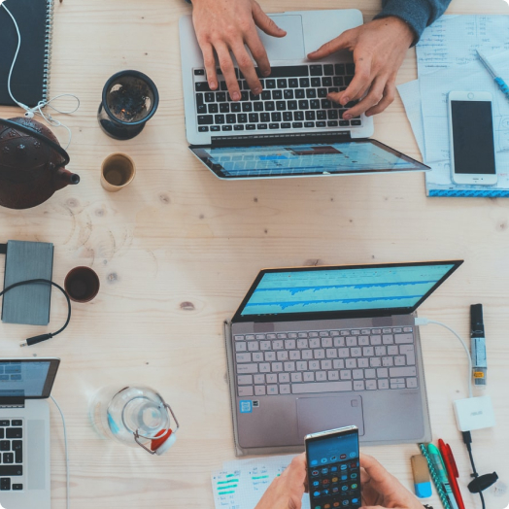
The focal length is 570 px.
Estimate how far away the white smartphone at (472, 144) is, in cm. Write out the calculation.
Opposite edges: (469, 91), (475, 184)
True size across the line of sight ≈ 18.6 cm
Apparent size = √((475 - 469)² + (184 - 91)²) = 93 px
Distance = focal length · true size / apparent size = 570 · 18.6 / 93 = 114.0 cm
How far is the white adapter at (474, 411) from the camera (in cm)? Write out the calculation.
Opposite edges: (455, 416), (493, 410)
True size across the line of sight ≈ 7.2 cm
Apparent size = √((493 - 455)² + (416 - 410)²) = 38 px
Distance = focal length · true size / apparent size = 570 · 7.2 / 38 = 108.0 cm
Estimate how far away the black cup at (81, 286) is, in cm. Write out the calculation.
Opposite edges: (81, 266), (81, 302)
True size across the line of sight ≈ 6.5 cm
Apparent size = 302 - 266 = 36 px
Distance = focal length · true size / apparent size = 570 · 6.5 / 36 = 102.9 cm
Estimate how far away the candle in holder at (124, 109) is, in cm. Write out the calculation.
Opposite edges: (128, 69), (128, 139)
True size across the line of sight ≈ 12.4 cm
Apparent size = 139 - 69 = 70 px
Distance = focal length · true size / apparent size = 570 · 12.4 / 70 = 101.0 cm
